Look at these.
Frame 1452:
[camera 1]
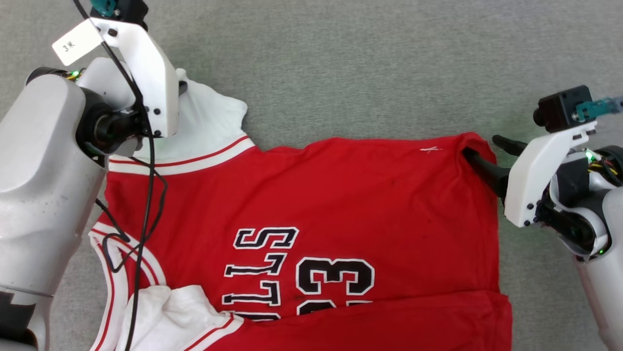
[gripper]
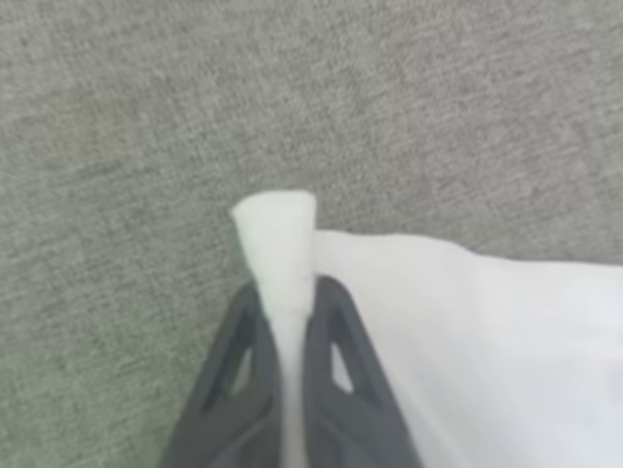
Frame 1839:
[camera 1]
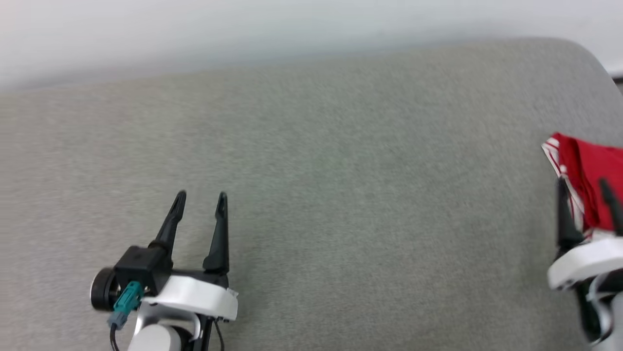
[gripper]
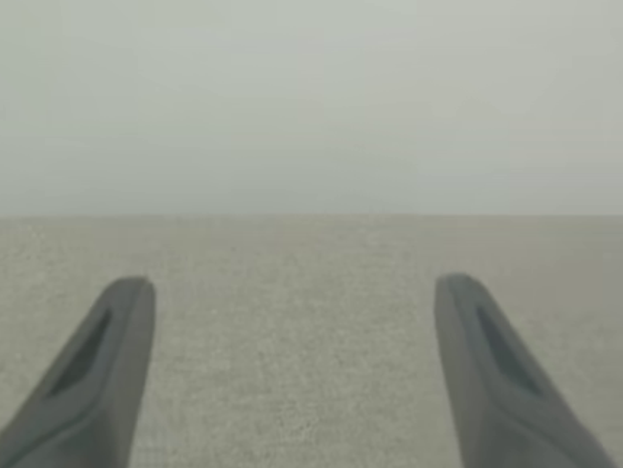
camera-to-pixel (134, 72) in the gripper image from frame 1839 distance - 0.531 m
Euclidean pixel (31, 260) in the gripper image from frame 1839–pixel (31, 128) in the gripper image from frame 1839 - 0.206 m
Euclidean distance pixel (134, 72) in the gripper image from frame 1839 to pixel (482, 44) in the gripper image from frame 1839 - 0.277 m
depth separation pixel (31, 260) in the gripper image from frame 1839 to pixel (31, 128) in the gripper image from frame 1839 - 0.171 m
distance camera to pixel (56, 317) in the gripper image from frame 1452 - 0.124 m
